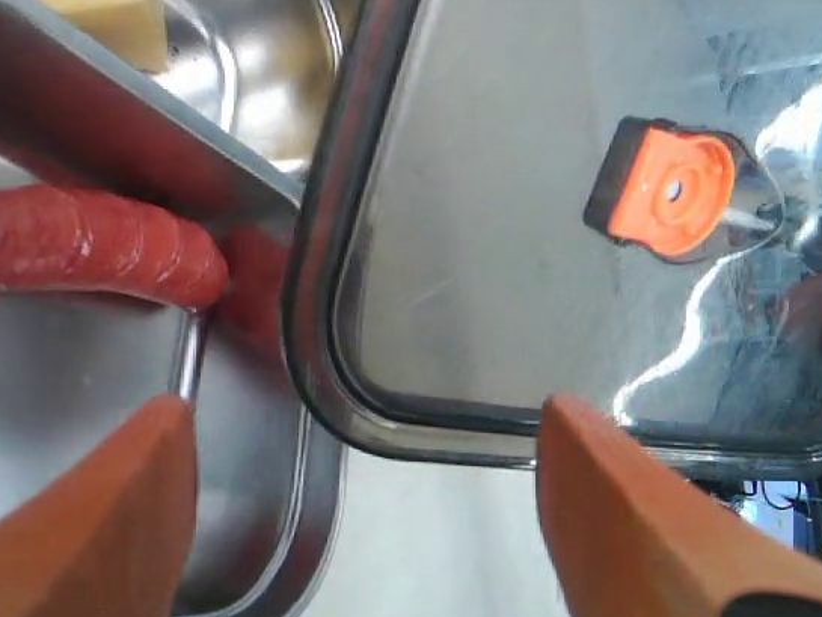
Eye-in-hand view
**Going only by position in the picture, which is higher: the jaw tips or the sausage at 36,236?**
the sausage at 36,236

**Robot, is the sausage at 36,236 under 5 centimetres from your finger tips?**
no

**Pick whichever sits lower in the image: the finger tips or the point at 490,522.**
the point at 490,522

